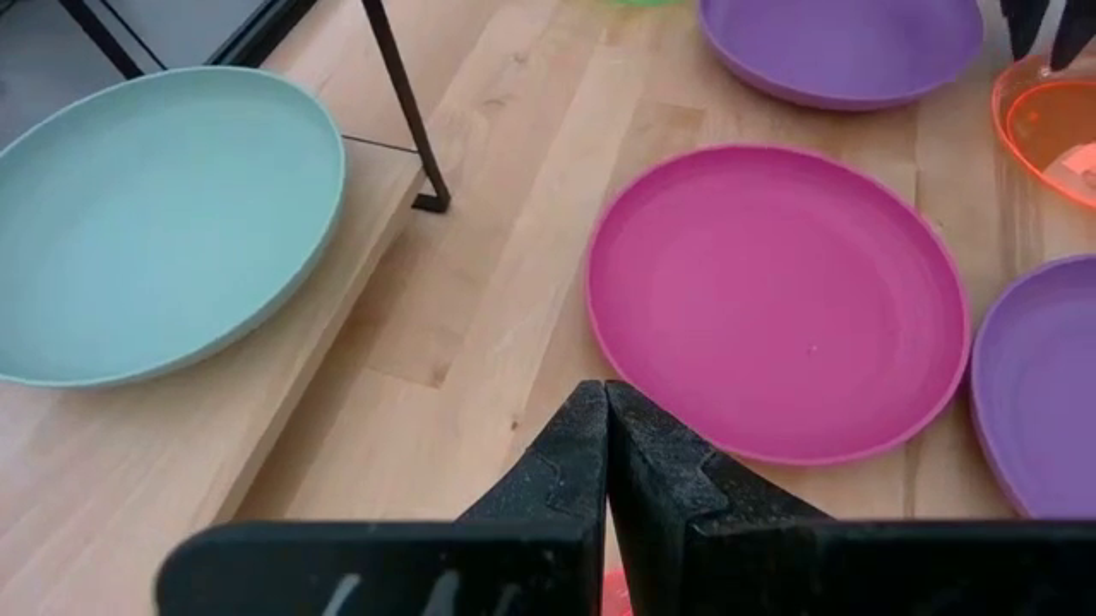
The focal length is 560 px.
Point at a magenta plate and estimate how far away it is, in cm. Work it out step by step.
Location: (774, 291)
Opposite edges: (626, 190), (935, 415)
Size in the image = √((935 − 626)² + (415 − 190)²) = 382 px
Physical size ≈ 19.1 cm
Depth = focal length × physical size / size in the image = 560 × 19.1 / 382 = 28.0 cm
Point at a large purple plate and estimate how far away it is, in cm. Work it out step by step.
Location: (839, 53)
Opposite edges: (720, 55), (975, 55)
Size in the image = 975 − 720 = 255 px
Physical size ≈ 17.7 cm
Depth = focal length × physical size / size in the image = 560 × 17.7 / 255 = 38.9 cm
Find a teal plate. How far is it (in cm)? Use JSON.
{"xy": [173, 180], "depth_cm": 30.5}
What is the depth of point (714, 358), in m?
0.291
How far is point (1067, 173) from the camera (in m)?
0.348
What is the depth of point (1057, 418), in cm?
26.7
